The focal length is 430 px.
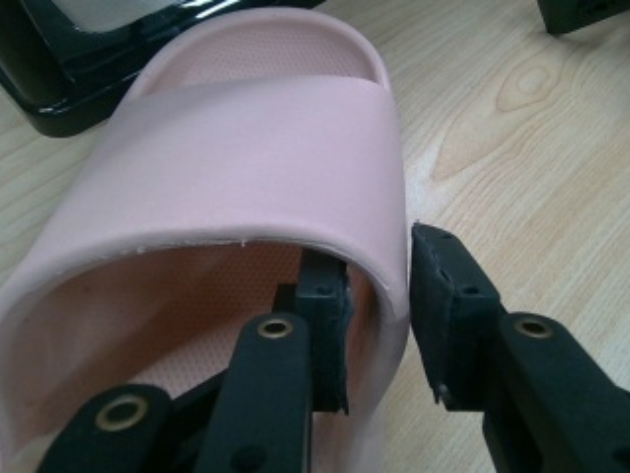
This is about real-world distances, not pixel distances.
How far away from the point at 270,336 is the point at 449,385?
0.114 ft

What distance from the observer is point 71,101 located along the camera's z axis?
0.168 m

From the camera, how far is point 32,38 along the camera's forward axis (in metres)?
0.145

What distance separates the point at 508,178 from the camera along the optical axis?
0.602ft

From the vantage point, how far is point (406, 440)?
0.134 meters

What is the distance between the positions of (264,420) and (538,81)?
0.736ft

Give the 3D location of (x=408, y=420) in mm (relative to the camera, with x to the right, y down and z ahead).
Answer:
(30, 60, 137)

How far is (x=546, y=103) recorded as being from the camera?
0.206 m

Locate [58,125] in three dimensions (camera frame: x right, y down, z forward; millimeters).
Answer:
(-99, -43, 168)

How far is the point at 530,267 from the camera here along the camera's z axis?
165 millimetres

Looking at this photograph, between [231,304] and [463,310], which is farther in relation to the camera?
[231,304]

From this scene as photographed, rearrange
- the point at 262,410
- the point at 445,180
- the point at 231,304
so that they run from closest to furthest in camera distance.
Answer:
the point at 262,410 → the point at 231,304 → the point at 445,180

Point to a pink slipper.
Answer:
(241, 156)

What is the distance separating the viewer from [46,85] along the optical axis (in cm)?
15.9

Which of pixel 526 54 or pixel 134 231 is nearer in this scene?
pixel 134 231

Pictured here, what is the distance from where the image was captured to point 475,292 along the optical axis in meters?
0.074

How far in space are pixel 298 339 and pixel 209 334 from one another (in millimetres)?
76
